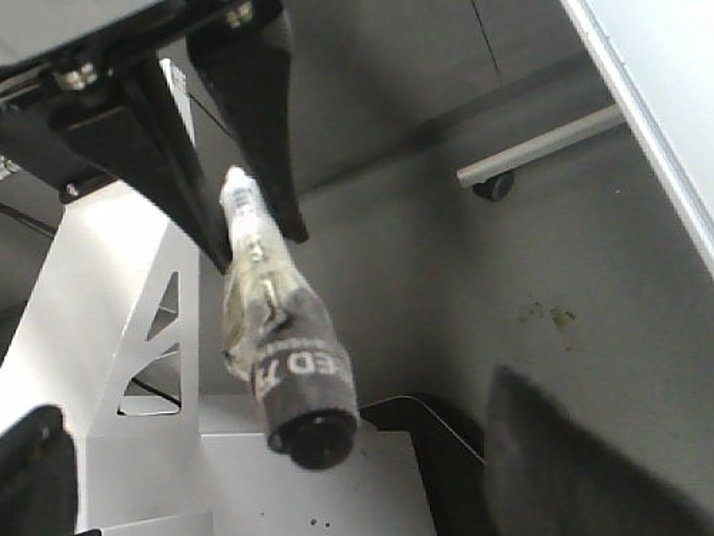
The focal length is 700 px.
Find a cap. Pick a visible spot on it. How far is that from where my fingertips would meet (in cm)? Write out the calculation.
Where the fingertips would meet: pixel (289, 451), depth ≈ 11.7 cm
Cap: pixel (314, 439), depth ≈ 12.7 cm
Forward = object depth − fingertip depth = 12.7 − 11.7 = 1.0 cm
Right of the fingertips ≈ 0.5 cm
Down from the fingertips ≈ 0.1 cm
Total distance = √(forward² + right² + down²) = √(1.0² + 0.5² + 0.1²) = 1.1 cm
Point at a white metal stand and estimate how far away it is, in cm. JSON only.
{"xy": [149, 346], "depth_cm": 52.3}
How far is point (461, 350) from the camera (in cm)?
111.9
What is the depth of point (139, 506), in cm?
54.0
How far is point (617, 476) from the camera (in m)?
0.084
